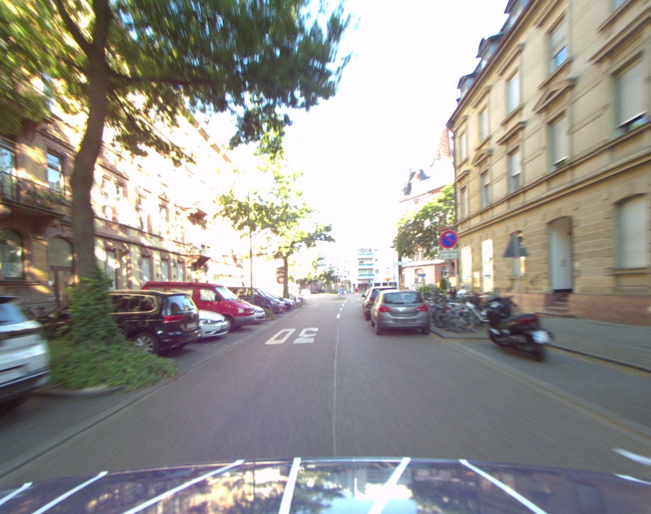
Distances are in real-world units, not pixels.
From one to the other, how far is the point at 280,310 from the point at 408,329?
11463mm

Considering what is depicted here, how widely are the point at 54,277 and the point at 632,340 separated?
19.4 meters

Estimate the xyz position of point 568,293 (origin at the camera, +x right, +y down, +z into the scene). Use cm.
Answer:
(953, 156, 1366)

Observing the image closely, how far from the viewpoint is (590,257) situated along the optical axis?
1158 cm

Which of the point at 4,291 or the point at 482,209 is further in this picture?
the point at 482,209

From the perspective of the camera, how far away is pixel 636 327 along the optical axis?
9.57m

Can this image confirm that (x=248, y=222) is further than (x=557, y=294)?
Yes

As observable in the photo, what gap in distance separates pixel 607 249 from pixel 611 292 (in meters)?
1.36

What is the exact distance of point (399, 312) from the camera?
1010cm

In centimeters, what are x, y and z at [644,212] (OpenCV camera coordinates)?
(880, -112, 1009)

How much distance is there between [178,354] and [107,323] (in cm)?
296

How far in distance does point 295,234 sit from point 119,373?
81.1 ft

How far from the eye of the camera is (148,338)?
689cm

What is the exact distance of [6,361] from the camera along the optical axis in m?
3.27

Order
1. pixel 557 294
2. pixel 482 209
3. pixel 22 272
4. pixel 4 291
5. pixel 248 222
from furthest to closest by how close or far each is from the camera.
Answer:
pixel 482 209 > pixel 248 222 > pixel 557 294 > pixel 22 272 > pixel 4 291

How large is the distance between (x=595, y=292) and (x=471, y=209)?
10.5 metres

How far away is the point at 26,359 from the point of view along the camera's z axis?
11.7 ft

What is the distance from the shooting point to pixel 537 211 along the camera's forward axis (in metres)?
14.5

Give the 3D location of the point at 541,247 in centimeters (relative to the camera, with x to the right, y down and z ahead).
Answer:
(867, -25, 1412)

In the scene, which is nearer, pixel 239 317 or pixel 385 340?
pixel 385 340

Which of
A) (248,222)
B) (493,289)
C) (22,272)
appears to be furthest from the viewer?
(493,289)

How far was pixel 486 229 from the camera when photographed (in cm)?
1892

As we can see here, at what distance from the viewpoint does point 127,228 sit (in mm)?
17417
